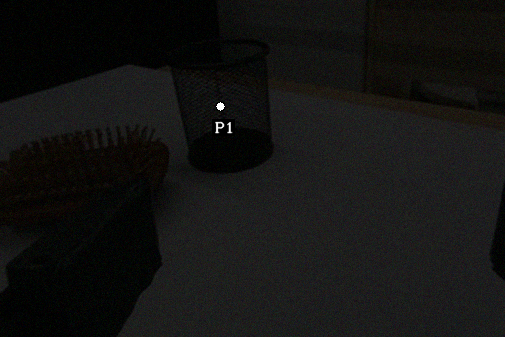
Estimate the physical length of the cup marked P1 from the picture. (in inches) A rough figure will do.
5 inches
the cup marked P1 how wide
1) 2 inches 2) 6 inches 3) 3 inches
3
